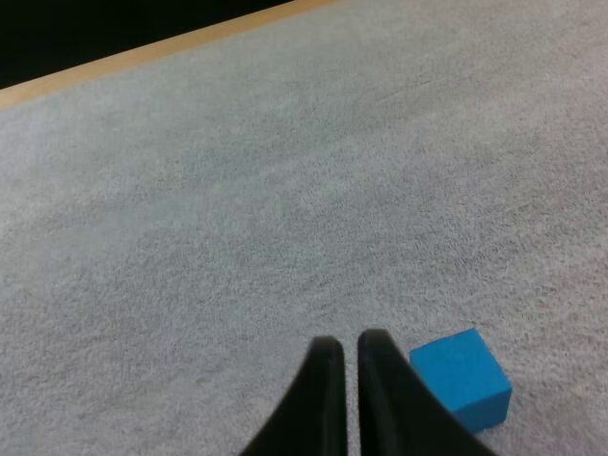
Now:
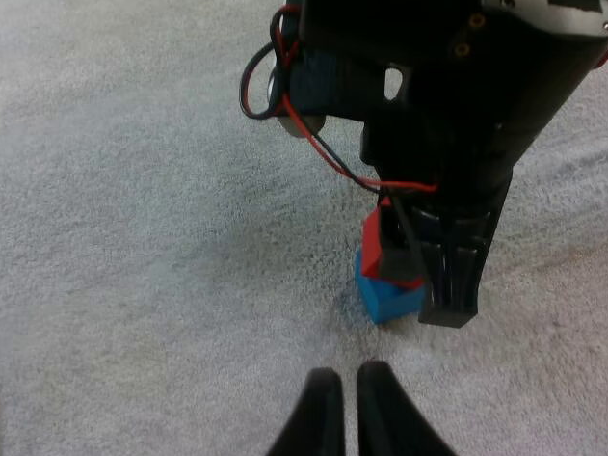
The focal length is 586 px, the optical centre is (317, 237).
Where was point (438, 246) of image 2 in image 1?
moved
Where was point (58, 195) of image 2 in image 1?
[79, 308]
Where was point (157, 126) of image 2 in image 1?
[187, 231]
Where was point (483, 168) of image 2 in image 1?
moved
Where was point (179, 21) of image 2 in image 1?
[214, 131]
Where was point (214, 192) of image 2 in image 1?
[245, 295]
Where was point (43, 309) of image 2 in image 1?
[50, 438]
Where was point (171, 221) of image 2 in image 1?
[197, 329]
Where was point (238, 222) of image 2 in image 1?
[272, 327]
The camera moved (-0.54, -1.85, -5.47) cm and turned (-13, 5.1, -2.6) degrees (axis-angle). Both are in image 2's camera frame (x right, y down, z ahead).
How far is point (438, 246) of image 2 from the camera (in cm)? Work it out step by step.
Same point in image 1: it moved, so can't triangulate
Depth ≈ 25.5 cm
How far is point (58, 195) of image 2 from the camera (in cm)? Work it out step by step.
Same point in image 1: (79, 308)
Lens distortion: small
Without the rotation = (79, 308) rotated by (13, -5.1, 2.6) degrees = (15, 162)
Parallax in x = 15 - 58 = -43 px
Pixels from centre = 15 - 317 = -302 px
Depth = (focal length × move right - pixels from centre × move ahead) / parallax = (586 × (-0.54) - (-302) × (-5.47)) / (-43) = (-316.44 - 1651.94) / (-43) = -1968.38 / (-43) = 45.8 cm
